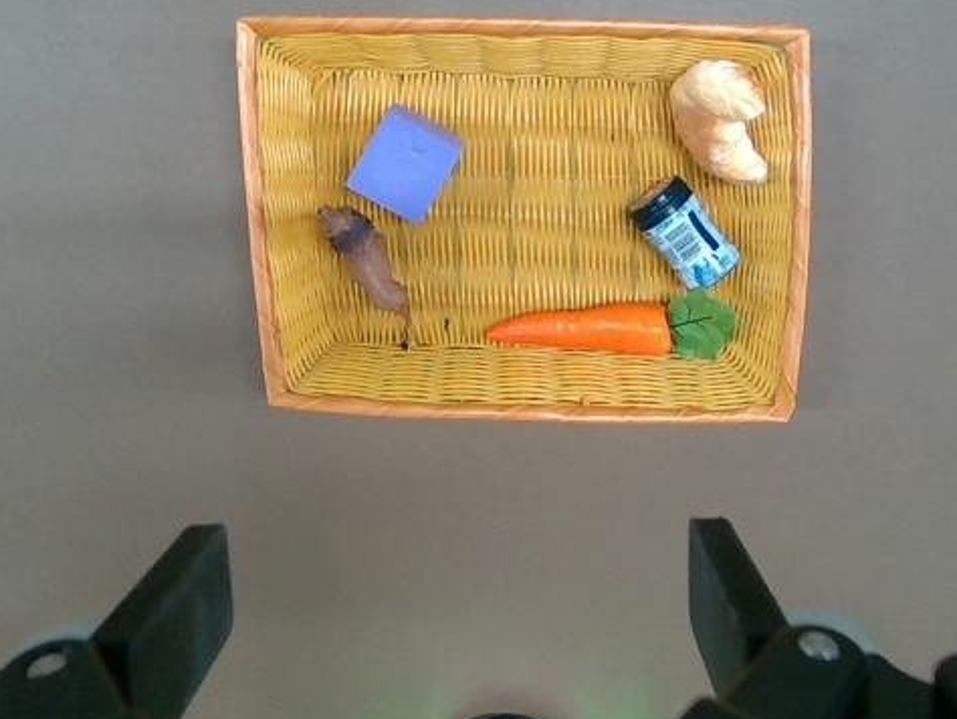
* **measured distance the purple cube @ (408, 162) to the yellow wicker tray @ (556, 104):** 12.8 cm
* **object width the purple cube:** 5.8 cm
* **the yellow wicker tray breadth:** 39.5 cm
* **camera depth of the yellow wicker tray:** 59.7 cm
